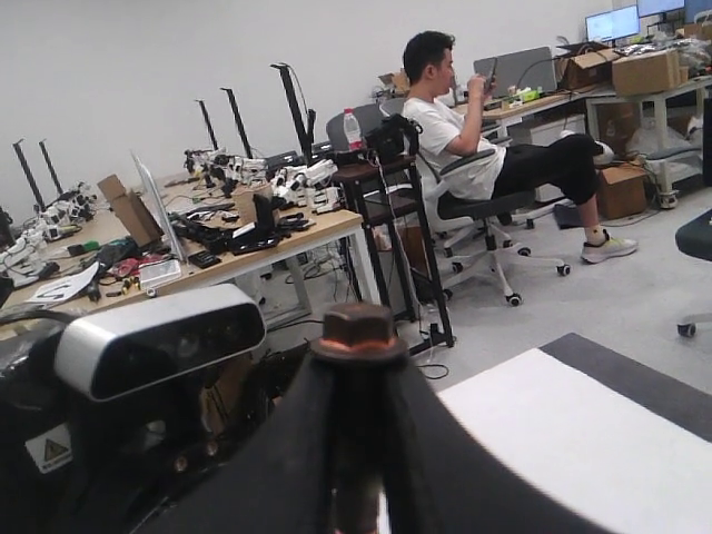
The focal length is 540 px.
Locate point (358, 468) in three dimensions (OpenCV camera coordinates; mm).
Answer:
(0, 47, 114)

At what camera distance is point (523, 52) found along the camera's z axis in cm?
355.8

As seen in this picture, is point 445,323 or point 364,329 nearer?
point 364,329

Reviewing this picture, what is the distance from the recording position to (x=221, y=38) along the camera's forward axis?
419.9cm

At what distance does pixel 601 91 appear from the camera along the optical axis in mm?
3414

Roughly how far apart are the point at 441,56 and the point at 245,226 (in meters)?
1.084

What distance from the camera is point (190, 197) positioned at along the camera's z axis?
324.5cm

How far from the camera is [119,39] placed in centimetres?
397.1

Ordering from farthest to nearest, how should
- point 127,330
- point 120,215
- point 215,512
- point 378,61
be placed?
point 378,61 > point 120,215 > point 127,330 > point 215,512

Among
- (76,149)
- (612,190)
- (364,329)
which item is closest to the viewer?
(364,329)

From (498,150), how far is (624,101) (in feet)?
4.117

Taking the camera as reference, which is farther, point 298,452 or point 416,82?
point 416,82

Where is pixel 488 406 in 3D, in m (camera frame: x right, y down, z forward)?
(0.178, 0.223, 0.741)

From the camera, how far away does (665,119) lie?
3119mm

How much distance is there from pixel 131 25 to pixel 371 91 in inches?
74.88

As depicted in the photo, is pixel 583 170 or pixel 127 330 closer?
pixel 127 330

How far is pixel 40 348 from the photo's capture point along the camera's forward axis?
21.0 centimetres

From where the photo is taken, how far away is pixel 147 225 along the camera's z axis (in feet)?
7.072

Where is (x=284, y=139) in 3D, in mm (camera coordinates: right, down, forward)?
(-598, -840, 4495)

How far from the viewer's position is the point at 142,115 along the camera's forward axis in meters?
4.116

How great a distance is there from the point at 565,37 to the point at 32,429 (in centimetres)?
576.0

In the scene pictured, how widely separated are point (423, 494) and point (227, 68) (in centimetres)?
452.1

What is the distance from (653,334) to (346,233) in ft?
4.042
